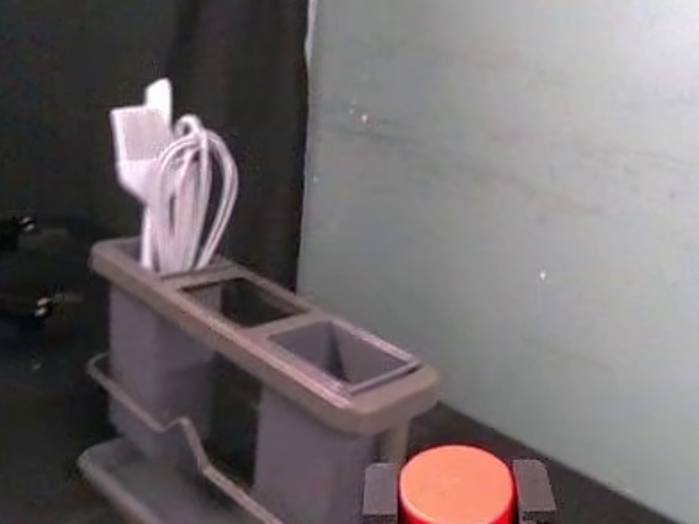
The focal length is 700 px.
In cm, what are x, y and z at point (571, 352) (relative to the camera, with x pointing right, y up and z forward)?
(27.7, -11.2, 86.0)

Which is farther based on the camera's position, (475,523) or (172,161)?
(172,161)

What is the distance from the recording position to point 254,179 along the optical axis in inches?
42.78

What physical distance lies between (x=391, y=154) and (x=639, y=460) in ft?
1.689

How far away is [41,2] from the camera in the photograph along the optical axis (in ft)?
2.860

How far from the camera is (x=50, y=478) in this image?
0.481m

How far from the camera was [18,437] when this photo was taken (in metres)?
0.516

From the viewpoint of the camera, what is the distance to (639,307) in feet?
2.589

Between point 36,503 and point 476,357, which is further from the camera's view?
point 476,357

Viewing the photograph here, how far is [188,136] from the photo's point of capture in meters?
0.403

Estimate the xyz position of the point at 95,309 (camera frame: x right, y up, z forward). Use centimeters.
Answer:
(-25.1, -4.6, 72.2)

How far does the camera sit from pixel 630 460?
2.741 ft

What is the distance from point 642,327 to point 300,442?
0.585 metres

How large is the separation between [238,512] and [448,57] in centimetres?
64.5

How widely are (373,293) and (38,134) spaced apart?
1.657ft

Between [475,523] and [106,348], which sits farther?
[106,348]

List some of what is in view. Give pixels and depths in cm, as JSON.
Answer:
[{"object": "red cap", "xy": [457, 521], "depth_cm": 14.0}]

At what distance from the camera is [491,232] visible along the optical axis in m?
0.905
